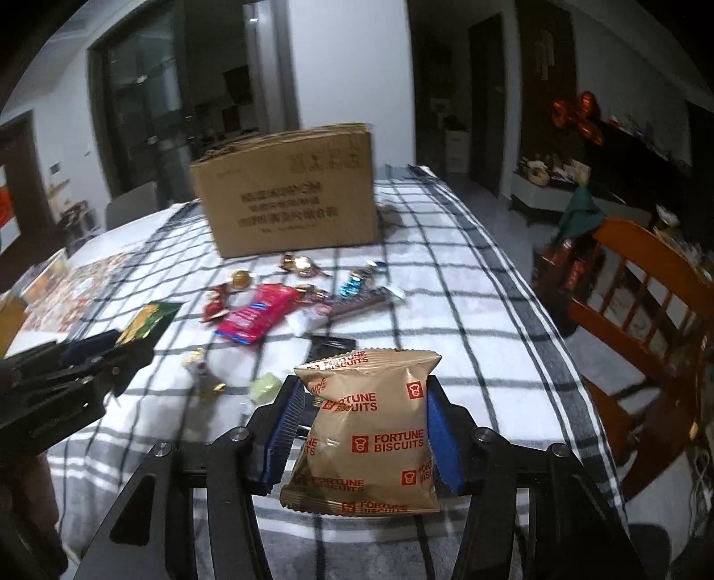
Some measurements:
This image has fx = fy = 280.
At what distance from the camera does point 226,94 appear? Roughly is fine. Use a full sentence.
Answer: Point 226,94 has a depth from the camera of 2553 mm.
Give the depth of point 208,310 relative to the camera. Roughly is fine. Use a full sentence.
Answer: Measured from the camera, point 208,310 is 263 mm away.
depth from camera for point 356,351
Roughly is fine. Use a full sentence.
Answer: Point 356,351 has a depth from the camera of 123 mm.
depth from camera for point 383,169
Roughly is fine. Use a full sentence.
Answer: In camera coordinates, point 383,169 has a depth of 666 mm.
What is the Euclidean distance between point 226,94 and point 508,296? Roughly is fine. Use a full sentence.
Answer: The segment joining point 226,94 and point 508,296 has a length of 4165 mm.
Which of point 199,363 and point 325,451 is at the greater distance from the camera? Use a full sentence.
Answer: In this photo, of point 199,363 and point 325,451, the more distant one is point 199,363.
